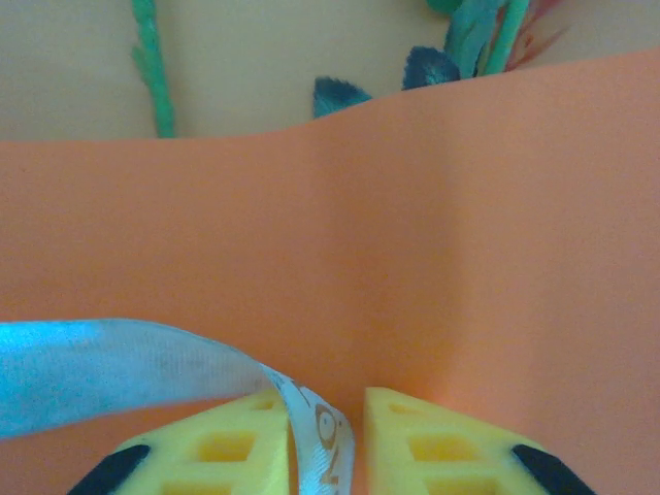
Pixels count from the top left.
Input: Which one's nearer, the surface at (183, 27) or the surface at (254, 430)?
Output: The surface at (254, 430).
Input: Checking: how far is the surface at (592, 387) from my camera right now?
Output: 8.7 centimetres.
Input: The surface at (528, 374) and the surface at (88, 451): distance?
Output: 9.9 centimetres.
Input: How far into the scene is the surface at (572, 142), counting from the camera?
Output: 8.1 centimetres.
